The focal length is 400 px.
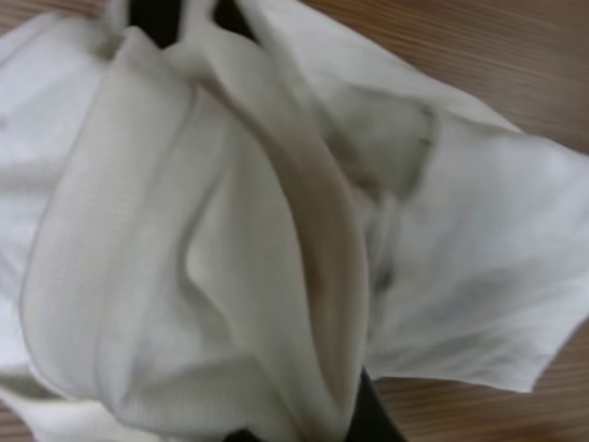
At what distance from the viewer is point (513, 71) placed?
20.3cm

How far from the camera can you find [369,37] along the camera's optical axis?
0.582ft

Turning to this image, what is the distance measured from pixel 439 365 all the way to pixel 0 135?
0.260 meters

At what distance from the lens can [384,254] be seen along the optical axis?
216mm

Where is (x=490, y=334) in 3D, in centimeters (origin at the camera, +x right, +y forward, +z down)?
(13.5, 26.4, 7.8)

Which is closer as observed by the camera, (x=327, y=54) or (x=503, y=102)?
(x=327, y=54)

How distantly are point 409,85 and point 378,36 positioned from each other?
29 mm

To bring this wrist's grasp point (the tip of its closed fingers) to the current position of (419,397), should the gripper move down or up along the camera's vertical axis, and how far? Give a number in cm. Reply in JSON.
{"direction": "down", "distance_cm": 9.1}

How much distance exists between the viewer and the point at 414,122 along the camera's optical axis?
0.200m

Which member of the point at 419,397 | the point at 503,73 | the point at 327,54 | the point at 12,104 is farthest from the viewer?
the point at 419,397

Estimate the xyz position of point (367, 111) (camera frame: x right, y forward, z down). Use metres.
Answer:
(0.036, 0.194, -0.054)

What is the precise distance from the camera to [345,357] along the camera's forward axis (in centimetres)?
8.3

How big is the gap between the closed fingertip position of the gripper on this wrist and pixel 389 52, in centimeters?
14.7

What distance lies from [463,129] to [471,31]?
48 mm

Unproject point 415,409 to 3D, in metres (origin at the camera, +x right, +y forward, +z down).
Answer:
(0.087, 0.279, 0.135)

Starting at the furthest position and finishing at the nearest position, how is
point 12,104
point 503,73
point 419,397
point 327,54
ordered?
point 419,397 → point 503,73 → point 327,54 → point 12,104

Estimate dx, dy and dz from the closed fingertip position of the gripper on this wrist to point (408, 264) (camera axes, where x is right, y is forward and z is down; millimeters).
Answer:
(59, 126, -9)

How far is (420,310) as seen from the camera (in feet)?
0.770

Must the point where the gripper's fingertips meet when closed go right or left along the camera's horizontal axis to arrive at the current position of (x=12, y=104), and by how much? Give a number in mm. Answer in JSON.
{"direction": "left", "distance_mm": 95}

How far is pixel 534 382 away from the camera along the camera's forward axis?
302mm

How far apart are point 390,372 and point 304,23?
201mm

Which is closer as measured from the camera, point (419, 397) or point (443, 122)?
point (443, 122)

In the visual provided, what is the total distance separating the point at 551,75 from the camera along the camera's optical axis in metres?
0.210

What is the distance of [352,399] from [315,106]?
0.146 meters

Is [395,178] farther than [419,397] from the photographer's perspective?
No

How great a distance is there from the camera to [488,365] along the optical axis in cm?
27.6

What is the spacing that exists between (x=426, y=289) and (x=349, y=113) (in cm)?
11.3
